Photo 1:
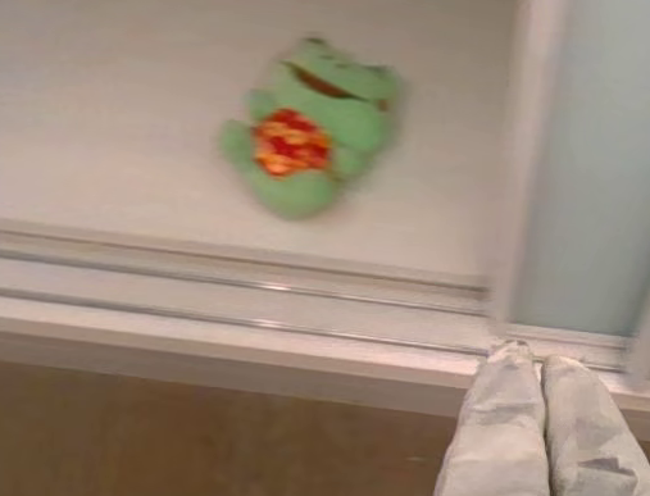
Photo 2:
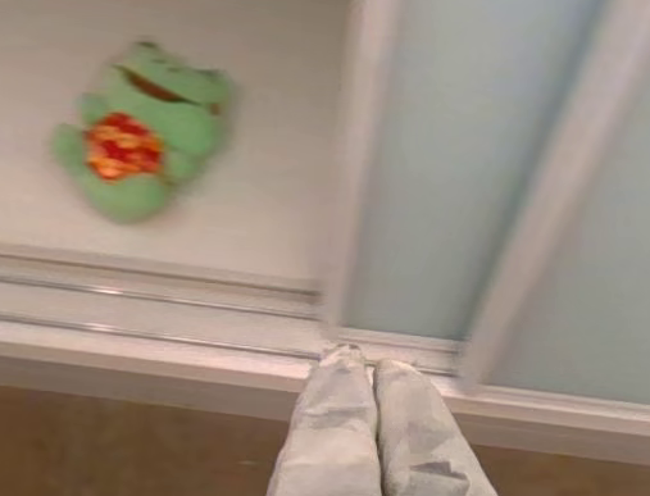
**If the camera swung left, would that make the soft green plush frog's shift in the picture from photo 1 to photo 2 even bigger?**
no

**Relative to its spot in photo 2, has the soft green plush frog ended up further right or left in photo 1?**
right

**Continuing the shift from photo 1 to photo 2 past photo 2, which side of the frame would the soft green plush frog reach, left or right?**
left

